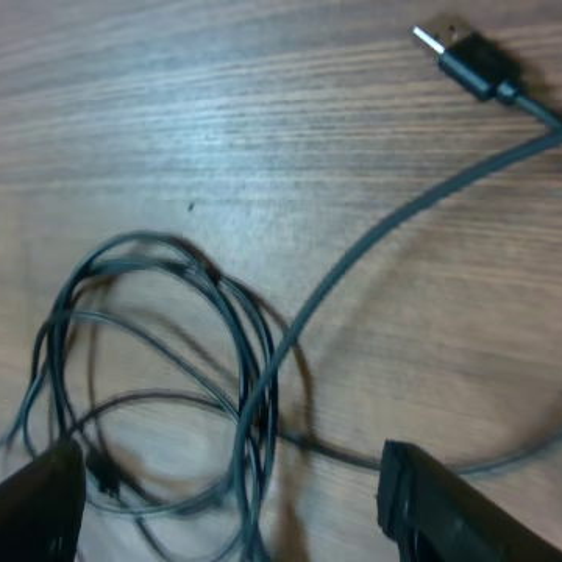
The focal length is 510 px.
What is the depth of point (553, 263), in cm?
14.0
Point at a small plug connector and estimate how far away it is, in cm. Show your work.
Position in the image: (486, 71)
Edge pixels: (452, 79), (484, 38)
Apparent span = √((484 − 452)² + (79 − 38)²) = 52 px
Physical span ≈ 1.4 cm
Distance = focal length × physical span ÷ apparent span = 510 × 1.4 ÷ 52 = 13.7 cm
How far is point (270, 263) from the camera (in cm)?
18.7
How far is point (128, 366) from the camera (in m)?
0.231
